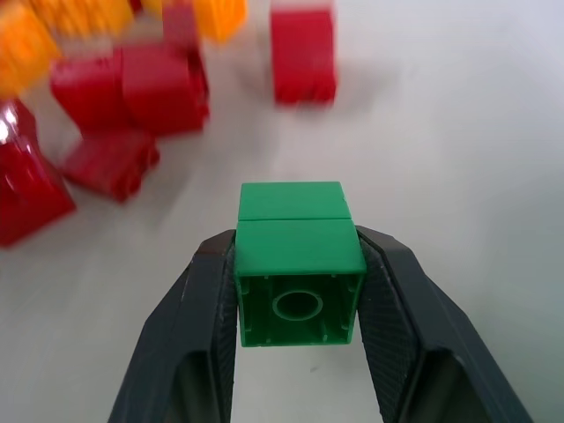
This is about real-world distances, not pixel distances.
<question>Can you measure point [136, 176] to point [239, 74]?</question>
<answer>Approx. 9.3 cm.</answer>
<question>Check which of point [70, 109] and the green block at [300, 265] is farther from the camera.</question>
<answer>Point [70, 109].</answer>
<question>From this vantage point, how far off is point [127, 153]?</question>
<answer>Approx. 16.4 cm.</answer>
